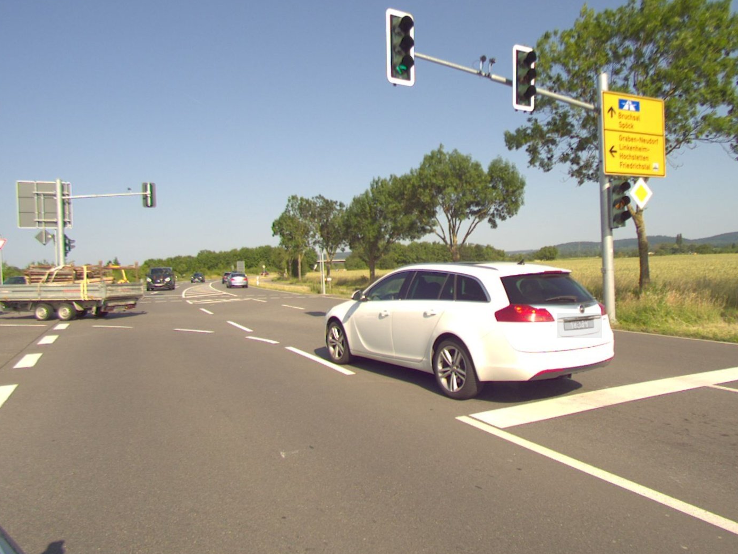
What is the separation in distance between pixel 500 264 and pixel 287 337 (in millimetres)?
6908

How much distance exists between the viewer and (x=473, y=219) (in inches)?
1469

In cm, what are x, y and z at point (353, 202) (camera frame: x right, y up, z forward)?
(-125, 607, 4451)

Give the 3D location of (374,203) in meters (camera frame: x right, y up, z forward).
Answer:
(0.55, 5.82, 43.51)

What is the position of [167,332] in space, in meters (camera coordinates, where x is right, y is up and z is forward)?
(-4.84, -1.28, 13.24)

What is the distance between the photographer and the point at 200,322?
15.7 meters

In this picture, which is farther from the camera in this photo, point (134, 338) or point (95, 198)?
point (95, 198)

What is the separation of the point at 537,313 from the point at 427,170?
2790cm

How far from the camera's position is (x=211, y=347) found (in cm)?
1055

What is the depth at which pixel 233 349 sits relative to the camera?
1016 cm

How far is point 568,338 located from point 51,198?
3004 cm

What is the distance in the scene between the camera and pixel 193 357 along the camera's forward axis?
9.42 meters

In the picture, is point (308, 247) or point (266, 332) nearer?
point (266, 332)

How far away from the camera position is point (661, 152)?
1342 cm

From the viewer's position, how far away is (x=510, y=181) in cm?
3232

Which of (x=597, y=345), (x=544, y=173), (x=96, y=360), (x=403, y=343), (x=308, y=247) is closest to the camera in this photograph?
(x=597, y=345)

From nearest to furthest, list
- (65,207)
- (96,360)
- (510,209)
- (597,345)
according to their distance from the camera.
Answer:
(597,345) → (96,360) → (65,207) → (510,209)

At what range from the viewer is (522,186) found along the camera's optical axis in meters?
33.3

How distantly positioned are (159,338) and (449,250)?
25.2 m

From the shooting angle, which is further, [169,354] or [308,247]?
[308,247]

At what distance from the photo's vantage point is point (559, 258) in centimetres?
568

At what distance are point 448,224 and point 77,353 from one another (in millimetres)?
26776

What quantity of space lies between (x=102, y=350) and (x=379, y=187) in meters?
36.1
